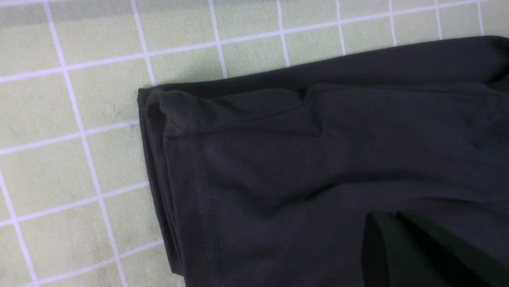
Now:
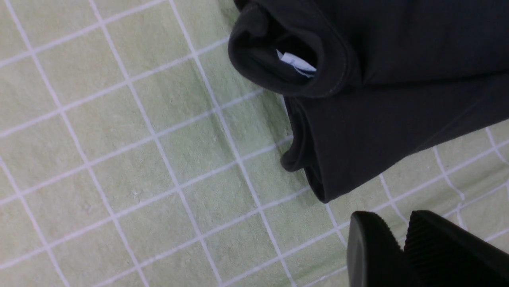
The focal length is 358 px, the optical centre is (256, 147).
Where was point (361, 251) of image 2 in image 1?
on the gripper
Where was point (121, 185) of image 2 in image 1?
out of view
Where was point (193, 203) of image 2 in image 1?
out of view
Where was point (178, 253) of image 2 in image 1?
out of view
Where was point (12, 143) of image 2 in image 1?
out of view
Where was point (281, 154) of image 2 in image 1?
out of view
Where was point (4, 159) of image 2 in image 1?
out of view
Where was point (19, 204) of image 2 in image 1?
out of view
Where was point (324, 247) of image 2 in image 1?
out of view
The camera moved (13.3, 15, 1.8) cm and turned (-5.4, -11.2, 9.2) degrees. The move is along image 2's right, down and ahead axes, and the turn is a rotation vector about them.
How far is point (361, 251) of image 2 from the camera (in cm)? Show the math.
In image 1: it moves with the camera, so can't triangulate
Estimated depth ~ 10.0 cm
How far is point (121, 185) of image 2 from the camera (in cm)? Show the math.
In image 1: out of view, so can't triangulate
Estimated depth ~ 24.9 cm
